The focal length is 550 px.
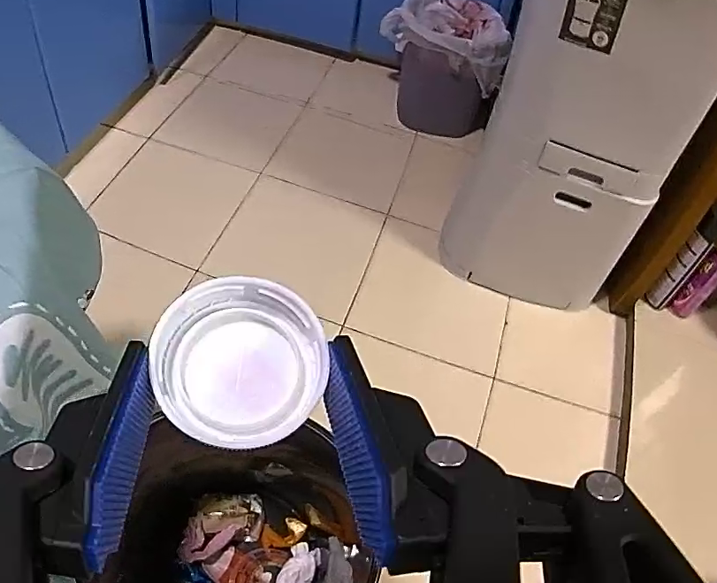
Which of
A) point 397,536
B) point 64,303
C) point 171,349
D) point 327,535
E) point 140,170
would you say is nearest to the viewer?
point 397,536

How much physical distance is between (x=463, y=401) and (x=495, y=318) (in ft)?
0.647

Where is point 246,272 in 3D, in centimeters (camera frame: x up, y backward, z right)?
(3.7, -103.8, -21.7)

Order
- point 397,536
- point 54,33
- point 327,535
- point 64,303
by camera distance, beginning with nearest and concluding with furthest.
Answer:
point 397,536 → point 64,303 → point 327,535 → point 54,33

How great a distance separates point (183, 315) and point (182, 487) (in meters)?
0.504

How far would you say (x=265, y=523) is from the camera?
57.1 centimetres

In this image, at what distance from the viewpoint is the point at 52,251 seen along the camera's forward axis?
0.324 metres

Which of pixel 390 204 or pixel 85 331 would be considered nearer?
pixel 85 331

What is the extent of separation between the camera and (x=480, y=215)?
3.269ft

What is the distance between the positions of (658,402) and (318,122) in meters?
1.032

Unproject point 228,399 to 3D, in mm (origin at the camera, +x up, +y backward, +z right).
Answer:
(-23, -111, -26)

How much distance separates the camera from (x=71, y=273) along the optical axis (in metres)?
0.388

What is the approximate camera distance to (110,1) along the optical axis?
99.2 centimetres

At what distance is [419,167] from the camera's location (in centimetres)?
128.7

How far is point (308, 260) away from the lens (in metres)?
1.076

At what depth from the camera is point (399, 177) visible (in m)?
1.254

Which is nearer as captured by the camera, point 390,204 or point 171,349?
point 171,349

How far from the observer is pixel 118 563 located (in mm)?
436

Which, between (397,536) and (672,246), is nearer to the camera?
(397,536)

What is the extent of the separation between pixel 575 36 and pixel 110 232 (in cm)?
93.5

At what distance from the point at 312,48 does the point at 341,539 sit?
1402 millimetres

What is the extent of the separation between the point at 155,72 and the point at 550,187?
1.041m

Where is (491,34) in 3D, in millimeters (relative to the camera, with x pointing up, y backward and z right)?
(590, -1175, 345)
